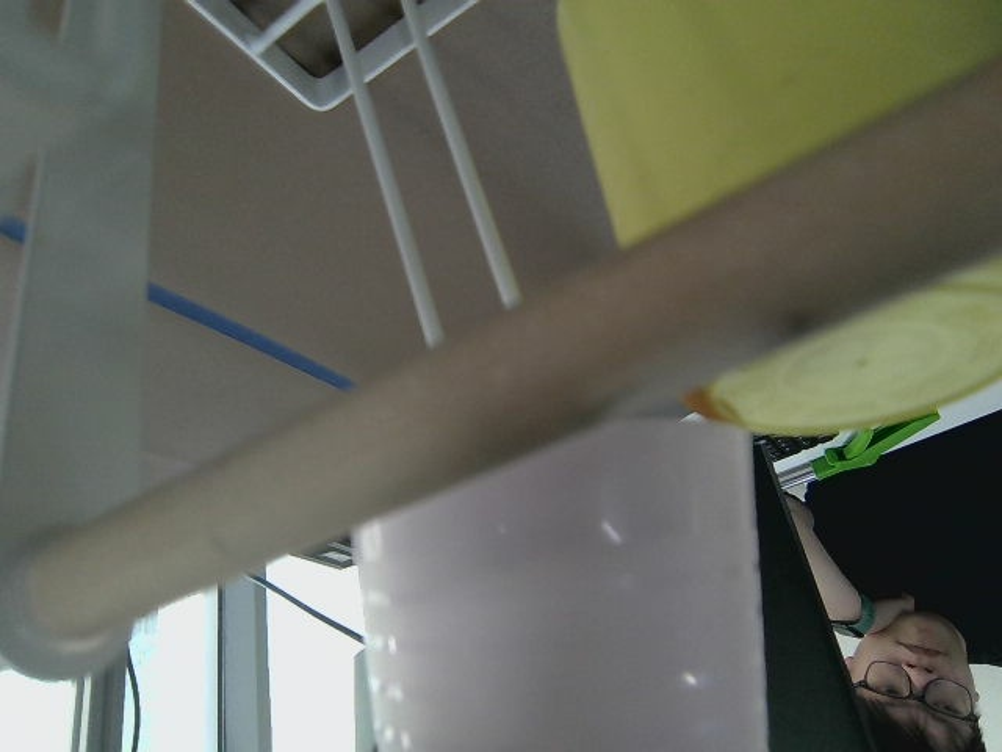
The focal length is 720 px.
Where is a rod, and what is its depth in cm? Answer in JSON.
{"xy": [882, 212], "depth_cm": 5.0}
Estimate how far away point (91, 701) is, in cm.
56.5
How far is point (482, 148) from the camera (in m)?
0.260
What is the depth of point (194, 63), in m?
0.210
